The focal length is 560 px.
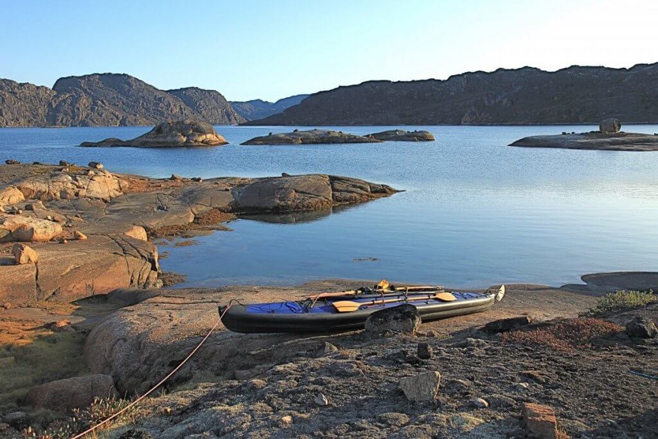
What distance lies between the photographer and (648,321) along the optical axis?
27.5 ft

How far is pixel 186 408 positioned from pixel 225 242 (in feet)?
46.0

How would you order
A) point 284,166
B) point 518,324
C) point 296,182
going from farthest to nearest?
1. point 284,166
2. point 296,182
3. point 518,324

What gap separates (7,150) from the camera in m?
78.8

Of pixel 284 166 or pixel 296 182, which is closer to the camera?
pixel 296 182

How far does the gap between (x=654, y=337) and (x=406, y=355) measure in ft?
12.1

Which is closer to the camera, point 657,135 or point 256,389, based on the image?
point 256,389

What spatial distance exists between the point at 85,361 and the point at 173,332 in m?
1.53

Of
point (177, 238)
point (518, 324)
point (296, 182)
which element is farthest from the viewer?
point (296, 182)

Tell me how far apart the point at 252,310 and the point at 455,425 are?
4698 millimetres

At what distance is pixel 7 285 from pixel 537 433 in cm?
1147

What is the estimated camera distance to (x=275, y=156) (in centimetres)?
6356

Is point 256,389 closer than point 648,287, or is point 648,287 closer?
point 256,389

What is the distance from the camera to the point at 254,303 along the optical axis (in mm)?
11039

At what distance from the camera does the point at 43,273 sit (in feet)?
42.9

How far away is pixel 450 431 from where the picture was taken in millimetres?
5582

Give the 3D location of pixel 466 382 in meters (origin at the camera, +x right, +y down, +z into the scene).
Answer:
(1.63, 1.93, 6.69)

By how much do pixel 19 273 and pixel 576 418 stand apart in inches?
462

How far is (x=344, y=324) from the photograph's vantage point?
973cm

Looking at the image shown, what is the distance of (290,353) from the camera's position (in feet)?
29.0

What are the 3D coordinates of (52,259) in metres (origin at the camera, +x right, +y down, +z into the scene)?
(-6.69, 0.96, 13.63)

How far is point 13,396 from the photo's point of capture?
7828 mm

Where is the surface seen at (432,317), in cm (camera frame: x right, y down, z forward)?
(195, 184, 1057)
